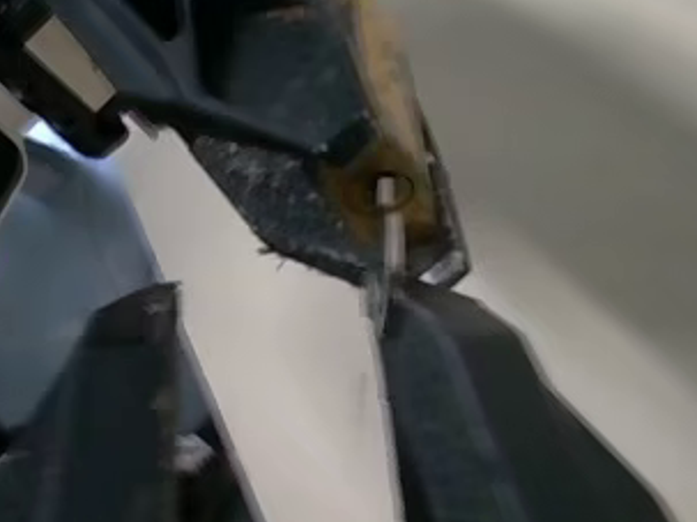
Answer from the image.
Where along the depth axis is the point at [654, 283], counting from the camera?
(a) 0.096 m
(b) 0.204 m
(b) 0.204 m
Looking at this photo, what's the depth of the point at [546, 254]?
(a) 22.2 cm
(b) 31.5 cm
(a) 22.2 cm
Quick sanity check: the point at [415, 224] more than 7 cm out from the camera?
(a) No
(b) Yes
(b) Yes
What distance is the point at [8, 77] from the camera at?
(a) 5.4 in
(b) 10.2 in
(a) 5.4 in
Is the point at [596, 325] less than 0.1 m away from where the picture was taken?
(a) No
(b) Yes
(a) No
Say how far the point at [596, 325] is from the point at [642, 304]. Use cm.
1.0 cm
